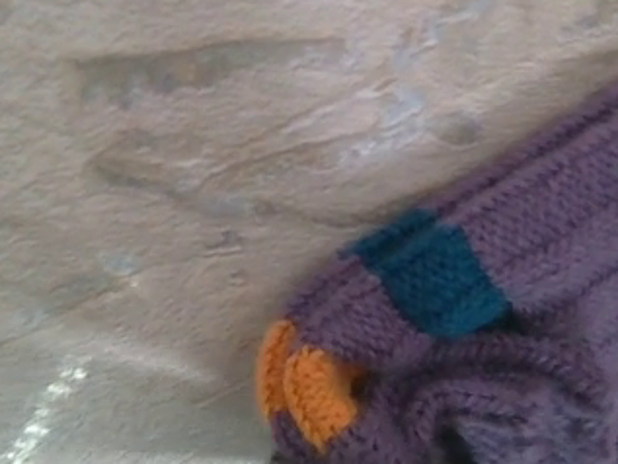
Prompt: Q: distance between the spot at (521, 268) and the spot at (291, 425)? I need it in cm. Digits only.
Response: 3.1

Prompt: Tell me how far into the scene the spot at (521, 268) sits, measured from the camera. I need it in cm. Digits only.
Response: 8.6

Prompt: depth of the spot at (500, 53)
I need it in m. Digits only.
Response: 0.077

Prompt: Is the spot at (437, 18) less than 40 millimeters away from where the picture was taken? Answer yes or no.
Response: No

